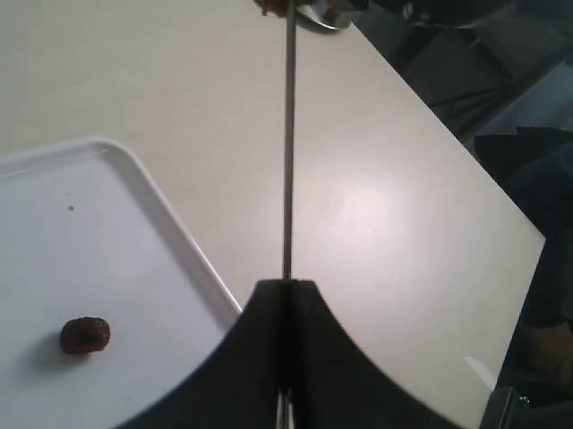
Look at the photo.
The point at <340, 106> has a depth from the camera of 64.3 centimeters.
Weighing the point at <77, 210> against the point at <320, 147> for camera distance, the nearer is the point at <77, 210>.
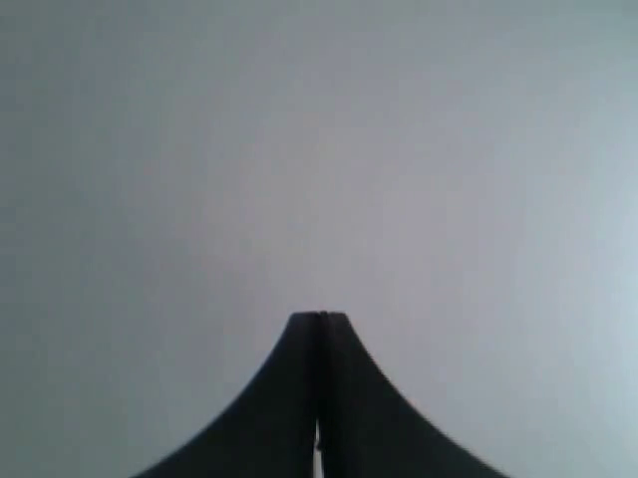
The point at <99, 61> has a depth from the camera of 32.3 centimeters.
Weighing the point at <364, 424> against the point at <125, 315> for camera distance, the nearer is the point at <364, 424>.
